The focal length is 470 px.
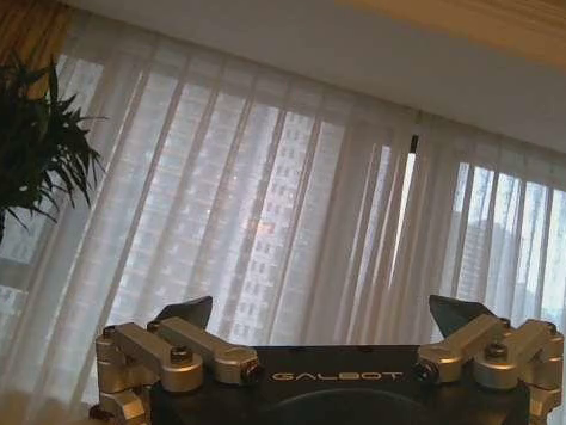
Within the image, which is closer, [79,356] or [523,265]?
[79,356]

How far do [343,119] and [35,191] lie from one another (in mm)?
1565

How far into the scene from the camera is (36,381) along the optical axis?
214.0 cm

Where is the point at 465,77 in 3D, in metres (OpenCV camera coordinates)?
(0.774, -0.577, 1.947)

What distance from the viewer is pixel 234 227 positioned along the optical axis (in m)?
2.371

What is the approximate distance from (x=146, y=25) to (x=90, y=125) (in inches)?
22.33

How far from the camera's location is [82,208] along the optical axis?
7.497 ft

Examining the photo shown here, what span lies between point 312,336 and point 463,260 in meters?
0.920

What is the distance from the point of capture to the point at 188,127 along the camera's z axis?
243.4 cm

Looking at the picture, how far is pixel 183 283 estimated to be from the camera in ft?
7.505

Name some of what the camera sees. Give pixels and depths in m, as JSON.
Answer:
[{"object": "white curtains", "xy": [307, 216], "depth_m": 2.429}]

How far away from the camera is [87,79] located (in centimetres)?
242.5

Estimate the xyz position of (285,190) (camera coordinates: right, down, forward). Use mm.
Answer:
(15, -117, 2439)

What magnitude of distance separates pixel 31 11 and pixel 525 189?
2768 mm

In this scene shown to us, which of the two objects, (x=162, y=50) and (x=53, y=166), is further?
(x=162, y=50)

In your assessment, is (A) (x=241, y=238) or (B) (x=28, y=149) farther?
(A) (x=241, y=238)

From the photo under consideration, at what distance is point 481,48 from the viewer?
5.639 feet

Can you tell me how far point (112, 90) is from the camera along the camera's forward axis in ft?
7.968
